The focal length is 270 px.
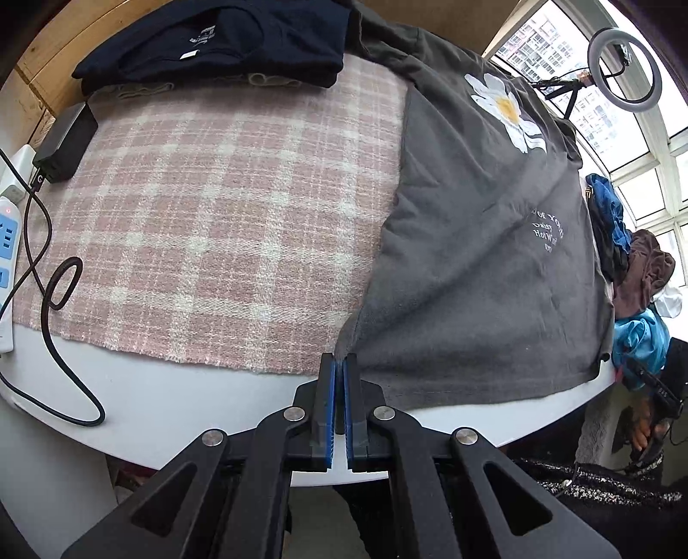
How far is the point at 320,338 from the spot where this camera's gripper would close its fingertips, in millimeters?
31

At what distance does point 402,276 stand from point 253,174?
0.13 meters

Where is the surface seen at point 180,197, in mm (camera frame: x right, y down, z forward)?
(-108, -62, 148)

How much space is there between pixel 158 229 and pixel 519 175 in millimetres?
382

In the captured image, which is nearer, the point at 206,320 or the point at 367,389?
the point at 367,389

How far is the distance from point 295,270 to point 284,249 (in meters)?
0.01

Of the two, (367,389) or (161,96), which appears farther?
(161,96)

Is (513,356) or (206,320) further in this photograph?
(513,356)

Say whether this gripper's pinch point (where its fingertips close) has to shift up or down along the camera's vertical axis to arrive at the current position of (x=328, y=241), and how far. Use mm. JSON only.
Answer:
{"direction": "up", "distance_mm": 66}

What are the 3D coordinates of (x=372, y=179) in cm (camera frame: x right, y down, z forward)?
(2.5, -8.5, 19.2)

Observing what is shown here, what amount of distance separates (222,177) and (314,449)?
171 mm

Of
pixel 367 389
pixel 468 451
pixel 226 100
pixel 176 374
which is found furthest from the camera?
pixel 226 100

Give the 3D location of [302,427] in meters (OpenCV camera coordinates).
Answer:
(-0.012, 0.043, 0.074)

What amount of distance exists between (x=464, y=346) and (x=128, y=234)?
0.26 meters

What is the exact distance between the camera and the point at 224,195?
0.516ft

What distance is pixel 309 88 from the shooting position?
0.643 feet

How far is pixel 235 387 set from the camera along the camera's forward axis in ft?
0.46

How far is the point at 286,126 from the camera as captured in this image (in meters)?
0.18

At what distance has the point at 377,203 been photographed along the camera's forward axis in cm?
18.8

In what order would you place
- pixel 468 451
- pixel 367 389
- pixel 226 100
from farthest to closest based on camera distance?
pixel 226 100
pixel 367 389
pixel 468 451

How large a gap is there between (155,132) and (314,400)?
0.23 meters

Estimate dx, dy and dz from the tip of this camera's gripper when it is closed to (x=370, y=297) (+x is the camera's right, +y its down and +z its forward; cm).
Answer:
(1.9, -3.0, 3.5)

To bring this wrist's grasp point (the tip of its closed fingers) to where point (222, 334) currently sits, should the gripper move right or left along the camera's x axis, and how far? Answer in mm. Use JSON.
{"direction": "left", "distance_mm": 68}

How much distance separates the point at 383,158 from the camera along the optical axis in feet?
0.66

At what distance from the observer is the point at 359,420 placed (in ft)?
0.25

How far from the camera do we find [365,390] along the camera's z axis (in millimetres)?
96

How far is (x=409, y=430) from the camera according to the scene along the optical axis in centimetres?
6.9
